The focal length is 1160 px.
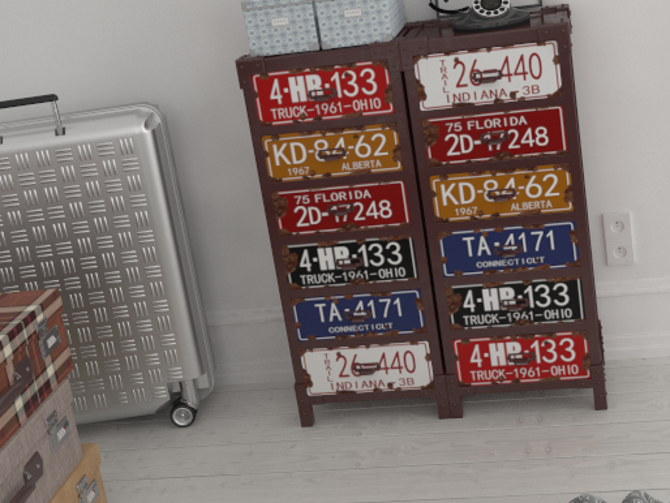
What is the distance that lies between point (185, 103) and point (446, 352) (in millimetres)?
925

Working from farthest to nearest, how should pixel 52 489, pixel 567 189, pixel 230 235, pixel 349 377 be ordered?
pixel 230 235, pixel 349 377, pixel 567 189, pixel 52 489

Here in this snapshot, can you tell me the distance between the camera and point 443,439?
2.75 meters

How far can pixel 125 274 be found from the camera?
9.48 ft

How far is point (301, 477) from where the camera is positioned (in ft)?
8.84

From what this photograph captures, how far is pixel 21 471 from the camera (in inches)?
90.8

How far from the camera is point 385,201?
268 centimetres

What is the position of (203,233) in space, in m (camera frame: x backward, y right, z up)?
(-3.11, -0.35, 0.05)

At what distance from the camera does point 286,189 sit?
107 inches

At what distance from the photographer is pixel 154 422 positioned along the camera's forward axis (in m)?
3.09

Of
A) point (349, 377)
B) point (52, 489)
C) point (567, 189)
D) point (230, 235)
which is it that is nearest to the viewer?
point (52, 489)

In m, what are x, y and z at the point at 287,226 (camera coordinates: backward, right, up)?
(-2.75, -0.11, 0.06)

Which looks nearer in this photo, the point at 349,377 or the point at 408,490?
the point at 408,490

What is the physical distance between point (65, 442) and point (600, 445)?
116 cm

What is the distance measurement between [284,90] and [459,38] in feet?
1.37

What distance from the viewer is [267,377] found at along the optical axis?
3.20 m

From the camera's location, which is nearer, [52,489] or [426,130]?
[52,489]

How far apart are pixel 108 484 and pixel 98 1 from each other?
3.90ft

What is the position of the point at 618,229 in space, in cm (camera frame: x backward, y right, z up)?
(-288, 71, 5)

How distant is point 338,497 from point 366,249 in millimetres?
566

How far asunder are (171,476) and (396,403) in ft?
1.92

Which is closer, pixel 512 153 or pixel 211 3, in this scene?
pixel 512 153

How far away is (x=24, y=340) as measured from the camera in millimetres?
2343
